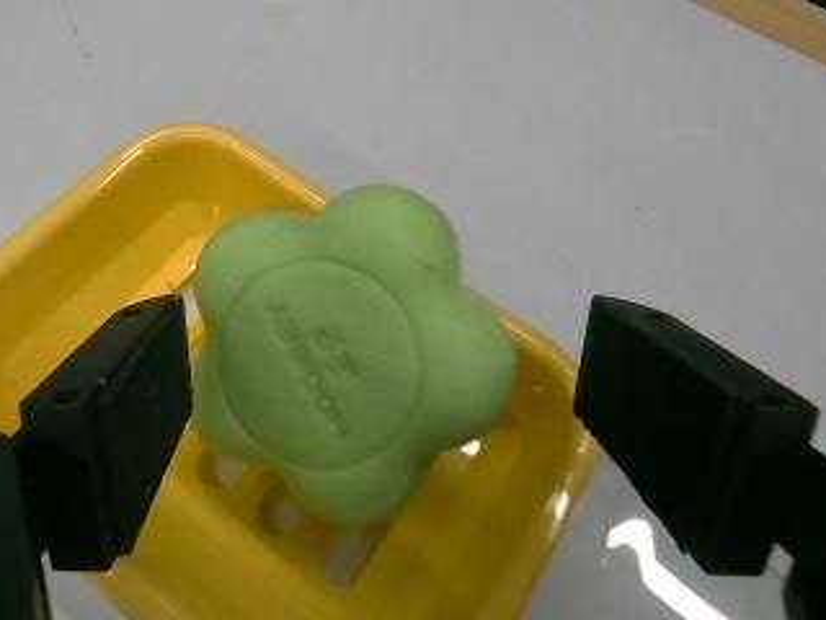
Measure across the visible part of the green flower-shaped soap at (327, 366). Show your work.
True size: about 5.6 cm
Opposite edges: (224, 461), (458, 247)
Size in pixels = sqrt((458 - 224)^2 + (461 - 247)^2) = 317 px
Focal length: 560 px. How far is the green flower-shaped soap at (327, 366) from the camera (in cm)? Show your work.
Distance from the camera = focal length * true size / size in pixels = 560 * 5.6 / 317 = 9.9 cm
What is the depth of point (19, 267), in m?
0.12
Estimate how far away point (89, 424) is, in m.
0.06
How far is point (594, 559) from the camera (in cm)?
13.7
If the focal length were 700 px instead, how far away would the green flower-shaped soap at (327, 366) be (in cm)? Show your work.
Distance from the camera = focal length * true size / size in pixels = 700 * 5.6 / 317 = 12.4 cm
